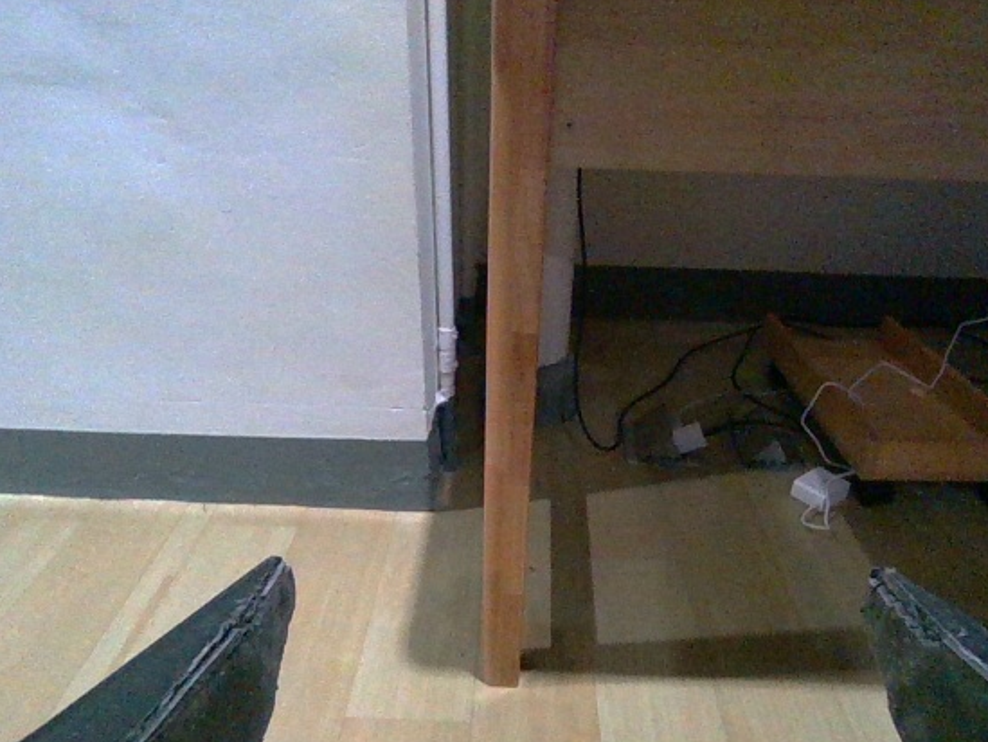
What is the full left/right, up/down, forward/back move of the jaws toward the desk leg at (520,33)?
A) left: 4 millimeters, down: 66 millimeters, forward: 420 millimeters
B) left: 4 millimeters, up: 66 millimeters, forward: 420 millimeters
B) left: 4 millimeters, up: 66 millimeters, forward: 420 millimeters
